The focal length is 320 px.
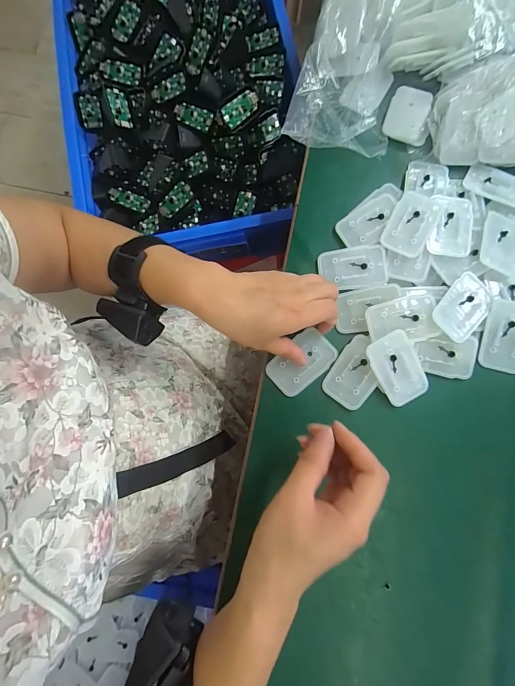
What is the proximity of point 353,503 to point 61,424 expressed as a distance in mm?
201

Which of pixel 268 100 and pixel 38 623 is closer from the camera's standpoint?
pixel 38 623

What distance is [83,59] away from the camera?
0.53 m

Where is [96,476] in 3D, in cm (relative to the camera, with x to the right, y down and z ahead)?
(-11.6, 9.6, 22.9)

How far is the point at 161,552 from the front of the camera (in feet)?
1.08

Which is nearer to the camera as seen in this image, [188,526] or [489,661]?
[489,661]

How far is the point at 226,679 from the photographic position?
0.669ft

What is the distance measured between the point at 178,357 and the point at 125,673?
522 mm

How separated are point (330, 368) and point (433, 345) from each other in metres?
0.10

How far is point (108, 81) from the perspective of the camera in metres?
0.49

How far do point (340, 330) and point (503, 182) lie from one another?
9.29 inches

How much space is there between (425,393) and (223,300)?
0.22 meters

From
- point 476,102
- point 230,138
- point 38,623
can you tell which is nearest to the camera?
point 38,623

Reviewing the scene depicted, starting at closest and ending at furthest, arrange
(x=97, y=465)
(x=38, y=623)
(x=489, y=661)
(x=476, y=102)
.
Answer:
(x=38, y=623)
(x=97, y=465)
(x=489, y=661)
(x=476, y=102)

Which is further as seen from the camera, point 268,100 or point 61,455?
point 268,100

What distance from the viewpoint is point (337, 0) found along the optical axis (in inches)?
13.13

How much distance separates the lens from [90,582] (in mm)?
202

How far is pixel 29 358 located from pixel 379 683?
1.258 feet

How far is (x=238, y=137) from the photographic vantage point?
1.655 ft

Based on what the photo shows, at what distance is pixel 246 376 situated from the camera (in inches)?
18.40

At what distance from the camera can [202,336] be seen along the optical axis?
461 millimetres

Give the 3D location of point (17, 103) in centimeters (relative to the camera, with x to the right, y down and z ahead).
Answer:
(-84.6, -84.5, 110.6)

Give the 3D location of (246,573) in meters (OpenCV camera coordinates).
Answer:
(-0.007, 0.151, 0.210)
